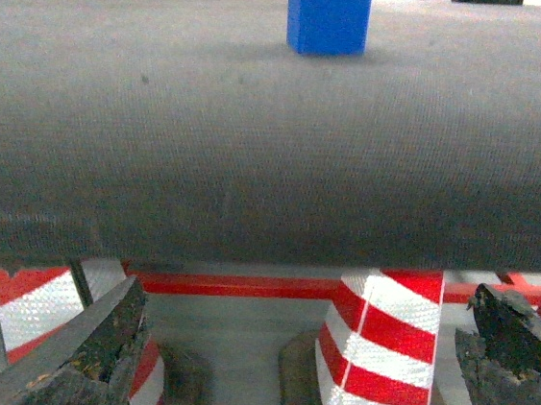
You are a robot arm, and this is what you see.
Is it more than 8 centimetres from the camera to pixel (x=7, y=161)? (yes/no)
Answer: Yes.
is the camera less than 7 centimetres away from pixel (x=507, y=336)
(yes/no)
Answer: No.
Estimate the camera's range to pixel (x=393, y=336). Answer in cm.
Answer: Approx. 64.2 centimetres.
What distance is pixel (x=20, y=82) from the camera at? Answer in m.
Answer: Approx. 0.181 metres.
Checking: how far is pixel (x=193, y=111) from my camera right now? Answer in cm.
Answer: Approx. 17.0 centimetres.
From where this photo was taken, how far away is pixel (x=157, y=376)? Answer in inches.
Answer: Approx. 29.2 inches.
